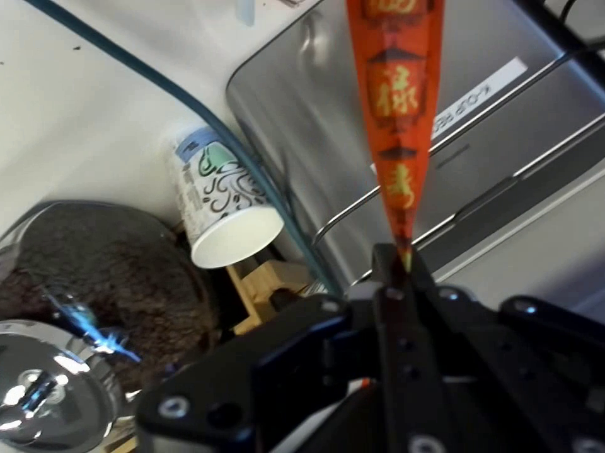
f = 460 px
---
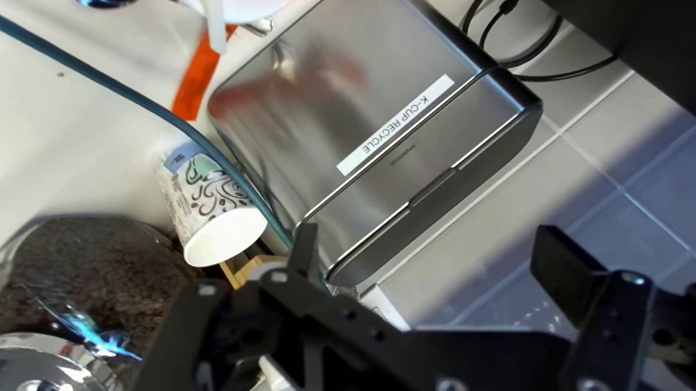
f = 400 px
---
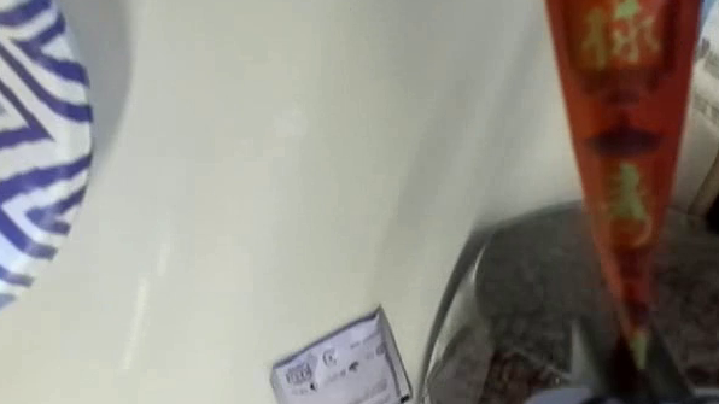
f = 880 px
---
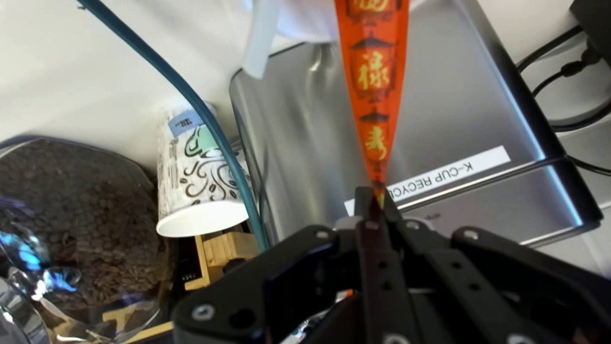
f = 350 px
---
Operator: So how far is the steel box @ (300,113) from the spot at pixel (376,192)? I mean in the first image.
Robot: 9.3 cm
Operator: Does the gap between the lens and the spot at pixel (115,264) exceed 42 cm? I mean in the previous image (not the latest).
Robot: no
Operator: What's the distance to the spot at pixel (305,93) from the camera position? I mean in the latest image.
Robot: 29.5 cm
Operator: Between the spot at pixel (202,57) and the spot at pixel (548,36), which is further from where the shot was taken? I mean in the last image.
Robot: the spot at pixel (548,36)
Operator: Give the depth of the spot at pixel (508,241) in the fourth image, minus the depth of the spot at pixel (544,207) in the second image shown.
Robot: -42.2 cm
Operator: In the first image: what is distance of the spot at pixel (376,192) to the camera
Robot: 33.0 cm
